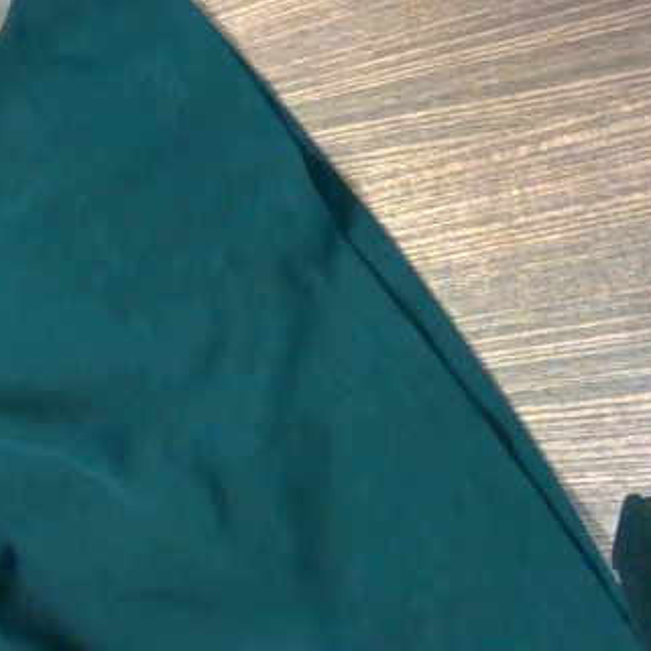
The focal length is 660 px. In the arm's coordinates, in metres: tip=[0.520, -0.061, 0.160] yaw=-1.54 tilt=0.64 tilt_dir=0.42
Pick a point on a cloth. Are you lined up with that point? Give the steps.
Cloth: at (100, 324)
Going straight down, the gripper lands at: (432, 439)
Error right in the picture ≈ -0.154 m
Error up in the picture ≈ 0.048 m
Picture right, in the arm's axes = (cos(yaw), sin(yaw)) = (cos(-1.54), sin(-1.54)) = (0.031, -1.000)
Picture up, in the arm's axes = (-sin(yaw), cos(yaw)) = (1.000, 0.031)
Move = error right × picture right + error up × picture up = -0.154 × (0.031, -1.000) + 0.048 × (1.000, 0.031) = (0.043, 0.155) m
New position = tip + move = (0.520, -0.061) + (0.043, 0.155) = (0.563, 0.094) m
Distance to move = √(0.043² + 0.155²) = 0.161 m
Lined up (within 0.02 m)? 0.161 ≥ 0.02, so no
